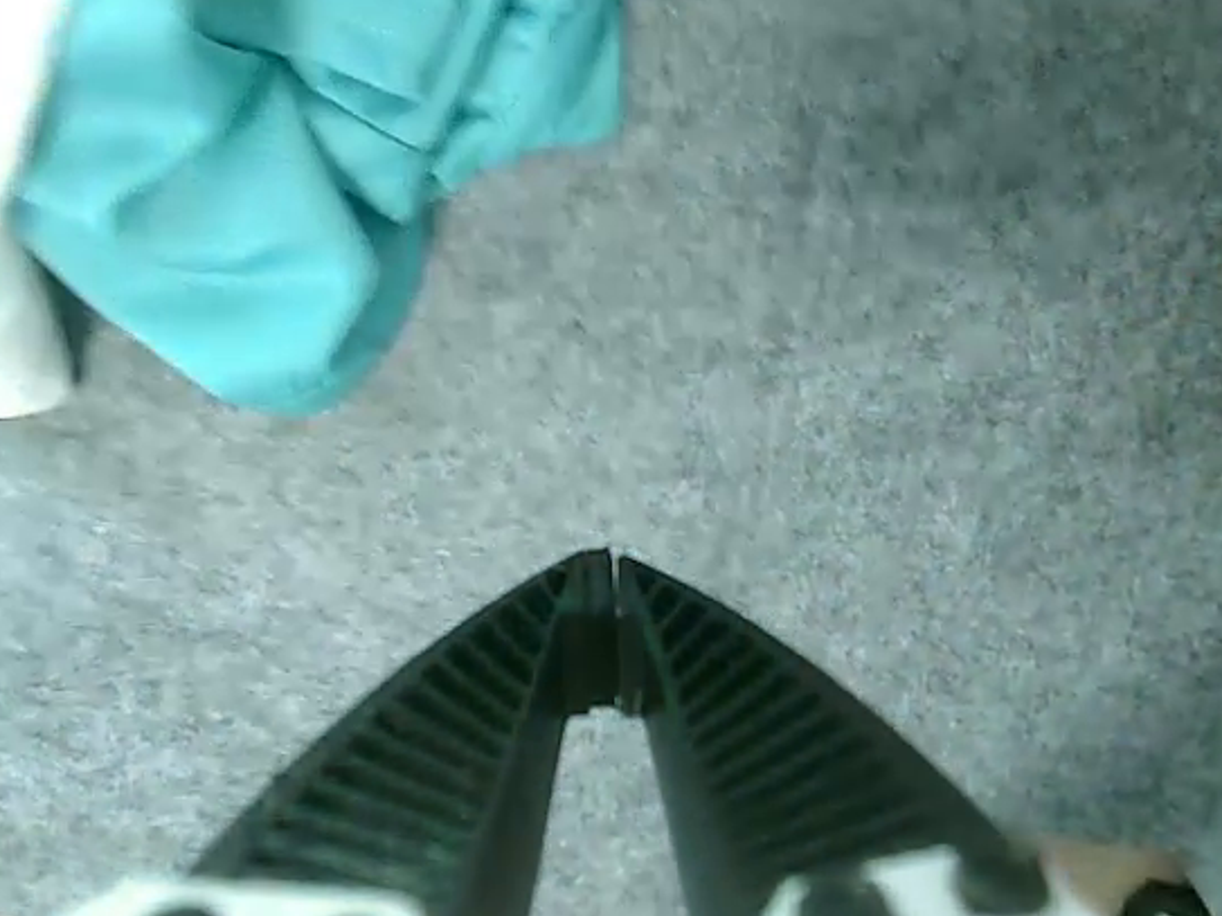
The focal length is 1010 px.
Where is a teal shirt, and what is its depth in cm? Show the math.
Pixel: (295, 111)
Endpoints: (34, 138), (601, 138)
Apparent size = 601 - 34 = 567 px
Actual size ~ 10.4 cm
Depth = focal length * actual size / apparent size = 1010 * 10.4 / 567 = 18.5 cm
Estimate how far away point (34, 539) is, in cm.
24.8
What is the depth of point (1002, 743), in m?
0.241
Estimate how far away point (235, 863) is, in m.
0.080
